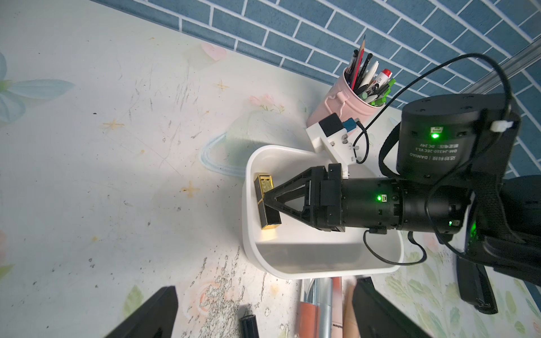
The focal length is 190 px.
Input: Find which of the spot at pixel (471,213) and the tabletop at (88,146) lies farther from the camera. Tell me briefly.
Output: I'd go with the tabletop at (88,146).
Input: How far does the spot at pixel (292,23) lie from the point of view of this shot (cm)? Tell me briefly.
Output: 42.7 cm or so.
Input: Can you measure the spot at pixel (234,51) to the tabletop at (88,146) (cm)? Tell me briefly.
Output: Straight line: 33.9 cm.
